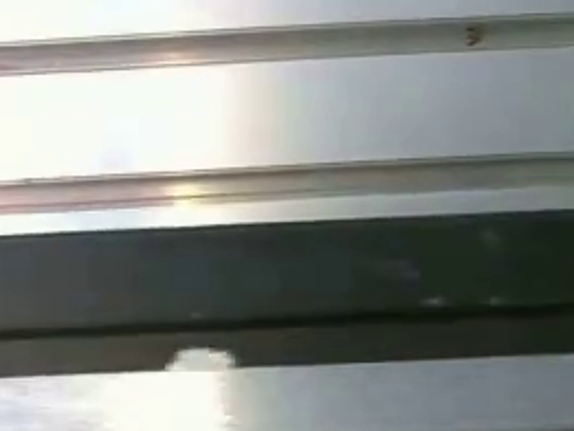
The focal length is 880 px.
Seen from the camera, pixel [106, 308] lies at a depth of 7.5 centimetres.
As for pixel [276, 34] and pixel [260, 289], the farther away is pixel [276, 34].
Pixel [234, 236] has a depth from the camera of 7.4 centimetres.
